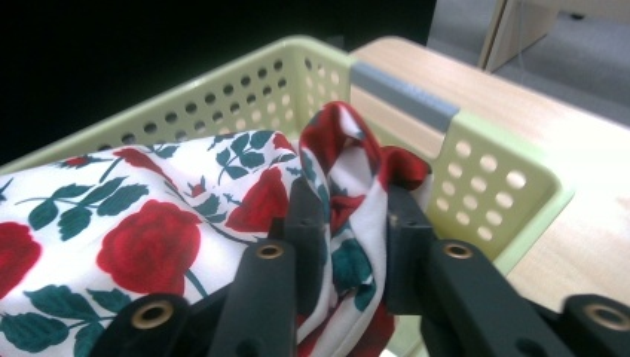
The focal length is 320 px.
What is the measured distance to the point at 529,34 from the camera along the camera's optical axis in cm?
158.6

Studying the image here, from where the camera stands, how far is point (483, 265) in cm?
6.5

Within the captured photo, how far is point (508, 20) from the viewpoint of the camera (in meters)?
1.37

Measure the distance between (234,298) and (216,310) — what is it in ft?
0.03

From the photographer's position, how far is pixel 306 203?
0.09m

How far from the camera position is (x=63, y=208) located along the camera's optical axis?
0.10 m

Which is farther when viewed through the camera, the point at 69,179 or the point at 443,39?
the point at 443,39

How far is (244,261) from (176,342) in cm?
2.0

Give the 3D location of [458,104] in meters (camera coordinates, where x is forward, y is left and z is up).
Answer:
(0.311, -0.139, 0.071)

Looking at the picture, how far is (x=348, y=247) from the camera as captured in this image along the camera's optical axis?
0.264 ft

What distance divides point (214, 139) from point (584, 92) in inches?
70.59

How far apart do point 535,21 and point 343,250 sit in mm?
1974

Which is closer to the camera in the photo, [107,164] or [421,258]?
[421,258]

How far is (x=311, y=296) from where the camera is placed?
0.08 meters

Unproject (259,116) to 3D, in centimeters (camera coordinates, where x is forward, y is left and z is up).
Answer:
(26.6, 4.5, 5.1)

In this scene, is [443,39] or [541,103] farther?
[443,39]

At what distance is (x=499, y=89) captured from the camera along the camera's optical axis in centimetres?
32.1
